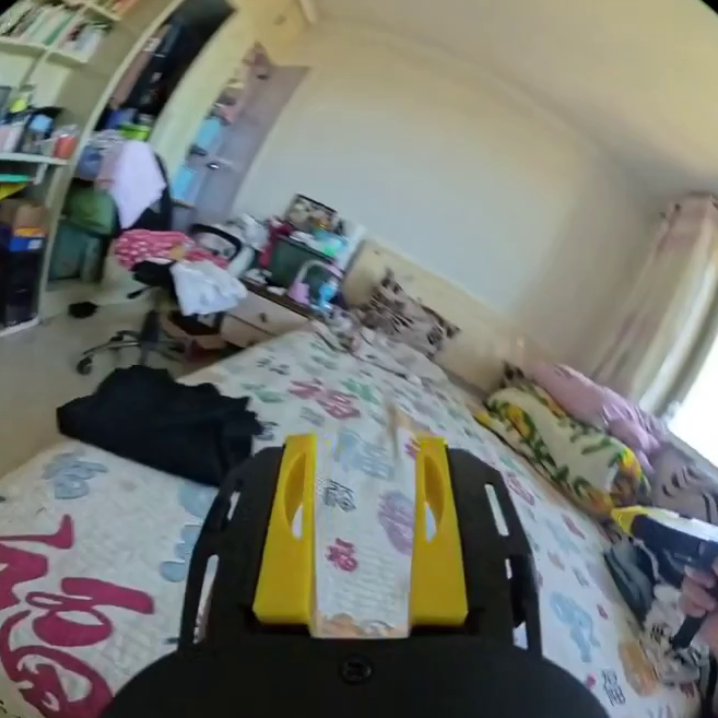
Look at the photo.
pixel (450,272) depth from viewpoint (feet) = 7.4
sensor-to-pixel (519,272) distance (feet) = 7.1
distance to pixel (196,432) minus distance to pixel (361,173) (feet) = -5.8
